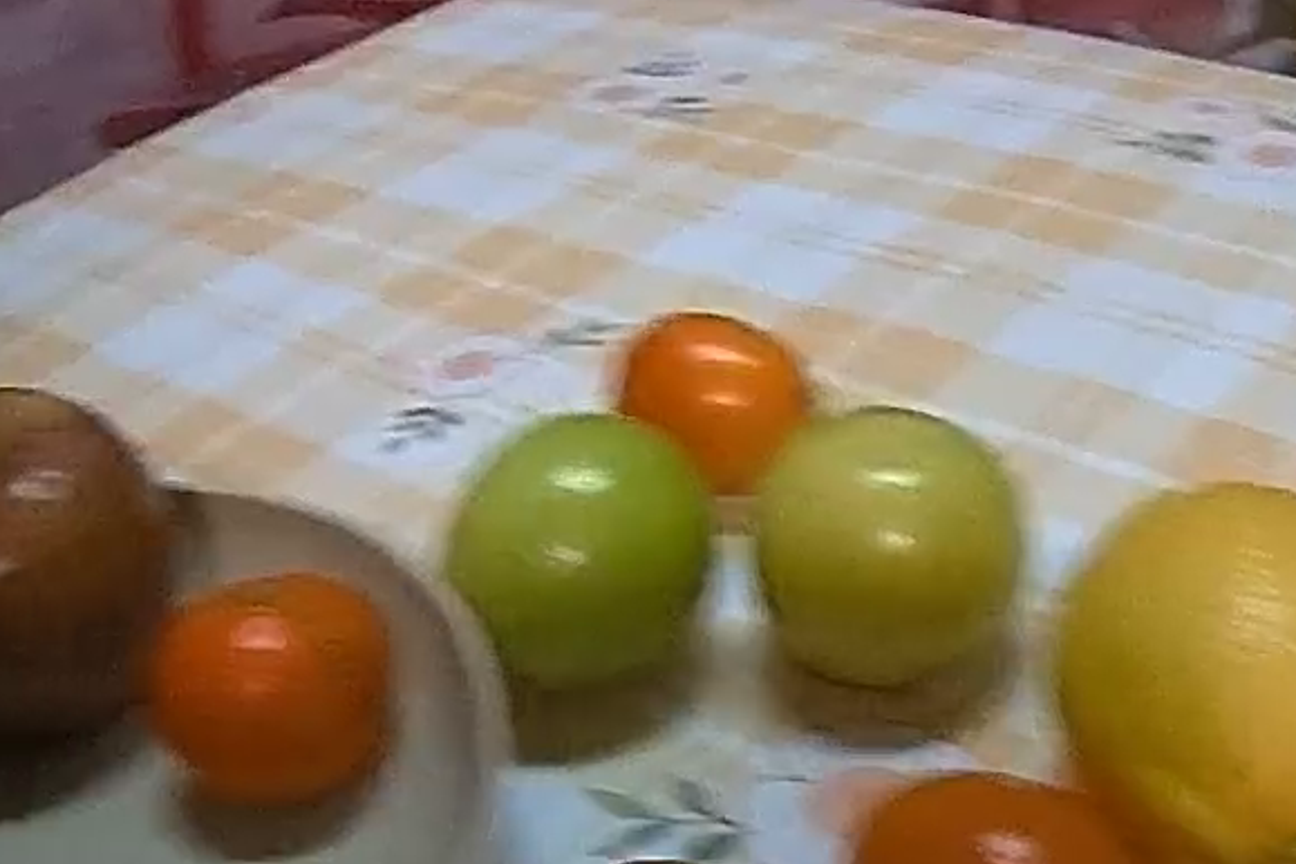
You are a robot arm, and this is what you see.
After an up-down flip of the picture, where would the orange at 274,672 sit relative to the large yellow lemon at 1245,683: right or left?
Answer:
left
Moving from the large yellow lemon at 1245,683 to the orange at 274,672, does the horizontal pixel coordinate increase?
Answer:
no
